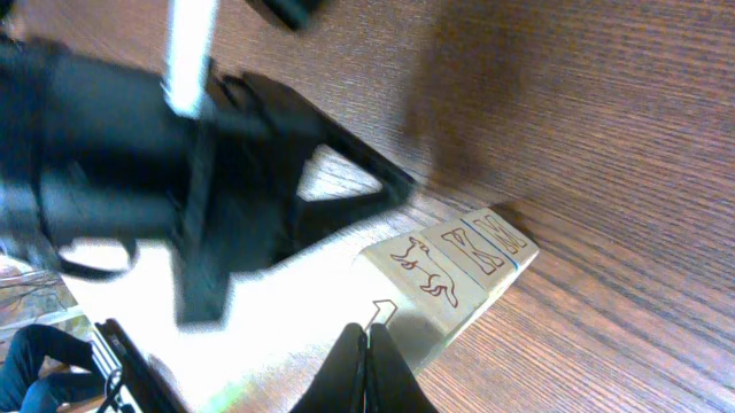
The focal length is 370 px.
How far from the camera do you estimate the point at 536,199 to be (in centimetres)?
15.5

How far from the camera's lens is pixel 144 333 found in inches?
16.92

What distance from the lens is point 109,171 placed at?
3.91 inches

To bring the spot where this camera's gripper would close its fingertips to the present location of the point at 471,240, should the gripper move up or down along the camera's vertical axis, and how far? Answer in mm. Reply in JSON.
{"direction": "up", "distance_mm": 23}

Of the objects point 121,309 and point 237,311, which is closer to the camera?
point 237,311

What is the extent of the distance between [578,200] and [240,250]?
127 millimetres

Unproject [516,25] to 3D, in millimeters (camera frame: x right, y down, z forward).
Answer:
(62, -74, 152)

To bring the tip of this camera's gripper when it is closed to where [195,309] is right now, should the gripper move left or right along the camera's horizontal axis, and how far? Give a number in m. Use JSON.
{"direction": "left", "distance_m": 0.047}

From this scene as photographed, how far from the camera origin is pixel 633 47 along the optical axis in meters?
0.130

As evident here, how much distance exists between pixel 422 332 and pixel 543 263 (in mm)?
92

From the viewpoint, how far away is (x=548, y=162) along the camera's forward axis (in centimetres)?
15.1

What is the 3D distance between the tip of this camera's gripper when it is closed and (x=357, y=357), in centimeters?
2.1

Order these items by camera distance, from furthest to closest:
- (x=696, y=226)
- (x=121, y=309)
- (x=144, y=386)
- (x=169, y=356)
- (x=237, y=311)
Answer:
(x=121, y=309) → (x=144, y=386) → (x=169, y=356) → (x=237, y=311) → (x=696, y=226)

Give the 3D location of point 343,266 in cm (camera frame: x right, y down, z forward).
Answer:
(-1.2, 3.7, 22.6)

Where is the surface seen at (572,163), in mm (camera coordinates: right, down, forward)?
(82, -16, 145)

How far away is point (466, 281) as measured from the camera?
0.106m

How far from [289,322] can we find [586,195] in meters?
0.203

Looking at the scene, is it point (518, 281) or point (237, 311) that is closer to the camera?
point (518, 281)

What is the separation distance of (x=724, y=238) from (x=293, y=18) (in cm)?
15.2

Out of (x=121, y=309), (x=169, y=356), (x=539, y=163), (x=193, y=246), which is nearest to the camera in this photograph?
(x=193, y=246)

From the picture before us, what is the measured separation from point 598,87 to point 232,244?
139 mm

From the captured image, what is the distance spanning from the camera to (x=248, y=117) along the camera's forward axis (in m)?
0.091

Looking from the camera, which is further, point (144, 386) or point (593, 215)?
point (144, 386)

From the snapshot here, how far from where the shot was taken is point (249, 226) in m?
0.102

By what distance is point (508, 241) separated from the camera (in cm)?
14.3

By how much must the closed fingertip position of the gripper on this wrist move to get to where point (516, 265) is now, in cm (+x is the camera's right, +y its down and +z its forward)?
(5.3, -1.4, 3.5)
